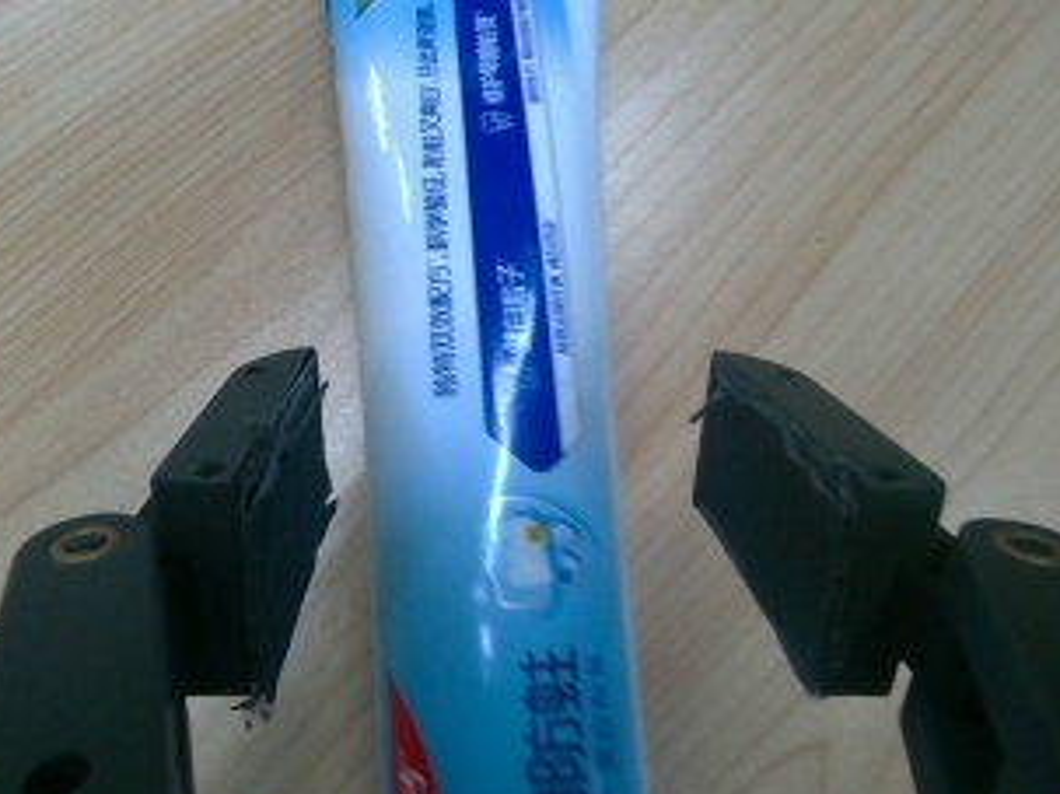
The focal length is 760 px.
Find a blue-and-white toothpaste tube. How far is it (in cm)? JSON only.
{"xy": [467, 75], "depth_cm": 12.3}
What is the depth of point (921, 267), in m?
0.154
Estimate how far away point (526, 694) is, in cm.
9.9
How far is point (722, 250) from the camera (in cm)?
15.2
